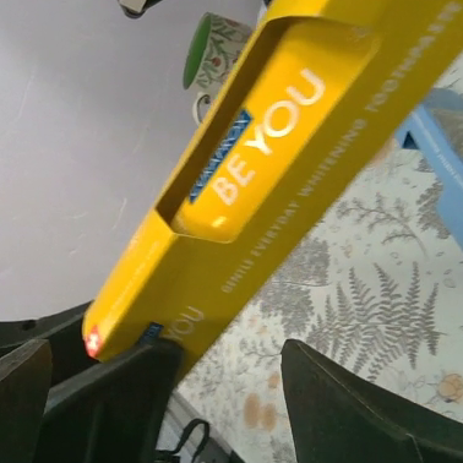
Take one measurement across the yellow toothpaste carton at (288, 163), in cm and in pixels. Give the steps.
Real span ≈ 4.5 cm
Opposite edges: (215, 102), (333, 201)
Span in the image = √((333 − 215)² + (201 − 102)²) = 154 px
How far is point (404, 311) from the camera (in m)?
0.35
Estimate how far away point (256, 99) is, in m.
0.13
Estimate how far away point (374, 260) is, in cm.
39.1
